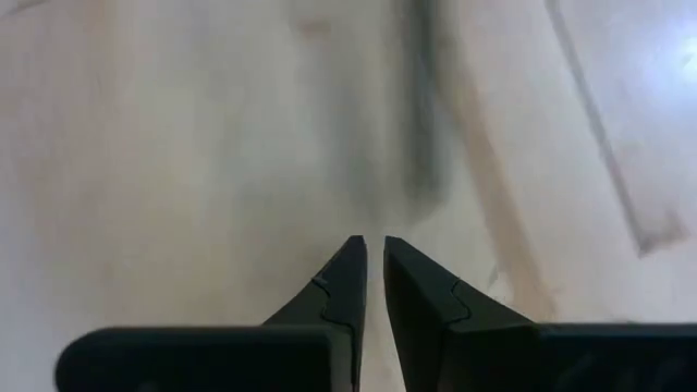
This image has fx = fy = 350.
**between pixel x=477, y=280 and pixel x=124, y=364 which is further from camera
Return JSON.**
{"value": "pixel x=477, y=280"}

**How far is pixel x=477, y=280 to pixel x=124, y=364, in mm? No need to be exact. Return JSON.**
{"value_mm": 94}

**Give me the range from the camera to pixel x=303, y=141. Use mm. No need to be exact. Return JSON.**
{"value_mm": 111}

